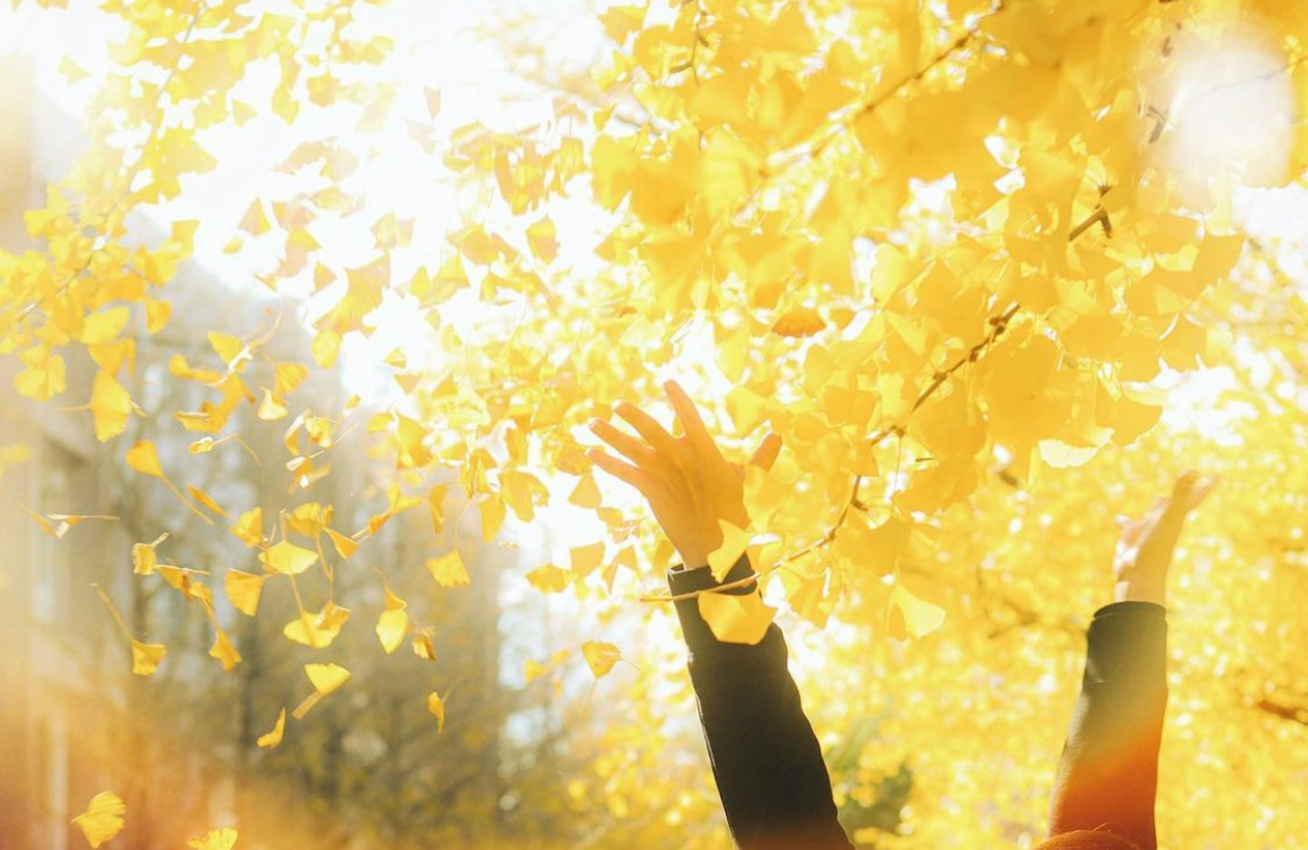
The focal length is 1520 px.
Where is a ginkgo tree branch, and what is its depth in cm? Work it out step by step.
Location: (858, 480)
Opposite edges: (641, 600), (1021, 307)
Size in the image = sqrt((1021 - 641)**2 + (600 - 307)**2) = 480 px
Real size ~ 46.0 cm
Depth = focal length * real size / size in the image = 1520 * 46.0 / 480 = 145.7 cm
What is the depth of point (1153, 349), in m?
1.452
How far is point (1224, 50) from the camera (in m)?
1.279
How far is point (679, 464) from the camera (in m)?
1.782
